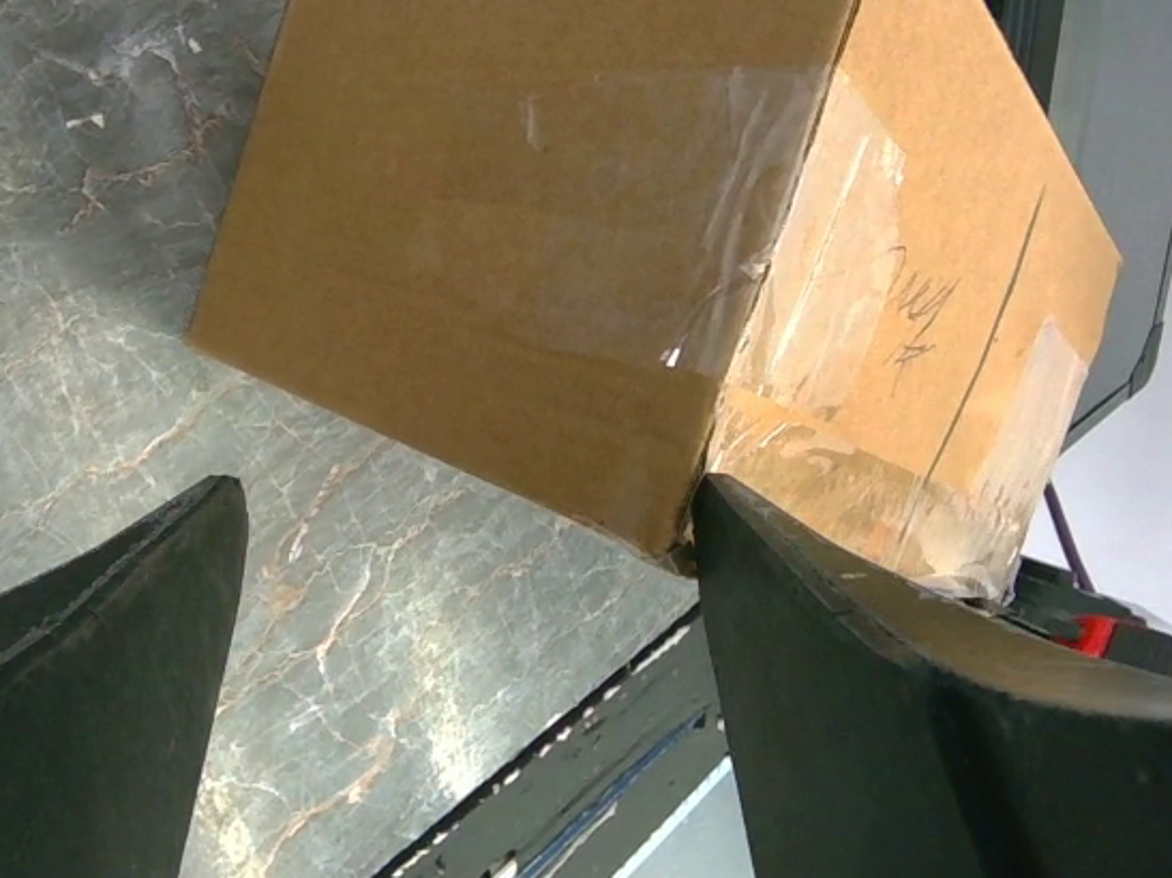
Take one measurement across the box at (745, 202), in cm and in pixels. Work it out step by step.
Real size: about 23.8 cm
Edge pixels: (272, 59), (1104, 311)
Size in pixels = sqrt((1104 - 272)^2 + (311 - 59)^2) = 869 px
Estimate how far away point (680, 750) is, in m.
0.491
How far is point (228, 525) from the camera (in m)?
0.137
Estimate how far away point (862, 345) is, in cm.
16.5
